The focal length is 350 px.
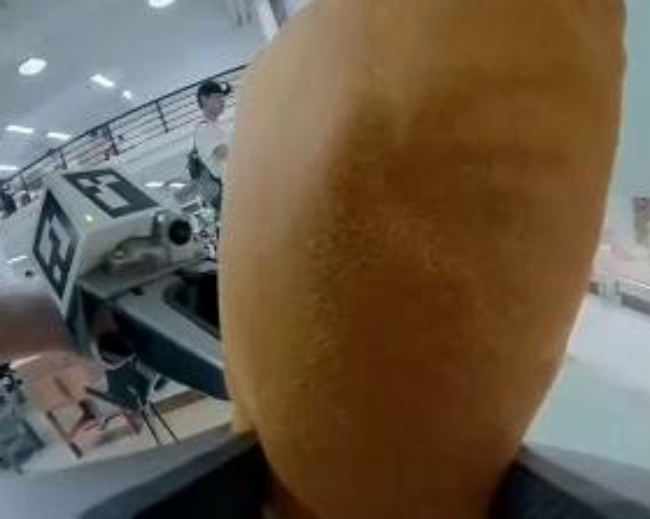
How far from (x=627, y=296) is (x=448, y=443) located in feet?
4.013

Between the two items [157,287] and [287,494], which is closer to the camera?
[287,494]

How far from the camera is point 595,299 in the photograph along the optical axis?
0.979 metres

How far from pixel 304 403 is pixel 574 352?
1072mm

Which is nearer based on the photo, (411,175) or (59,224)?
(411,175)

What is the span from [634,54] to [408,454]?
3.166ft

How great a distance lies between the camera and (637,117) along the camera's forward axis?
1.993 feet

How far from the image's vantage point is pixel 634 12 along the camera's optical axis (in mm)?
494

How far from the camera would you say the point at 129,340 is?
0.636 ft

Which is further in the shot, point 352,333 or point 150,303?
point 150,303

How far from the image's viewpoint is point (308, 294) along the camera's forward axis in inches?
2.44

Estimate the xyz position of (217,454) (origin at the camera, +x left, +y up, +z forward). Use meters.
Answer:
(0.025, -0.043, 0.071)

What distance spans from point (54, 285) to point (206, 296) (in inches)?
3.91

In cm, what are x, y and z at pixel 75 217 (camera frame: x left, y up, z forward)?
(14.2, 2.4, 18.4)

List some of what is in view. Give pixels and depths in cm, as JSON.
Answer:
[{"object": "cushion", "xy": [418, 308], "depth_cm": 5.6}]

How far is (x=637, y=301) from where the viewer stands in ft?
2.704

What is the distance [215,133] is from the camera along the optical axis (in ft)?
7.754

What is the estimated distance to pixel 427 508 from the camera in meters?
0.063
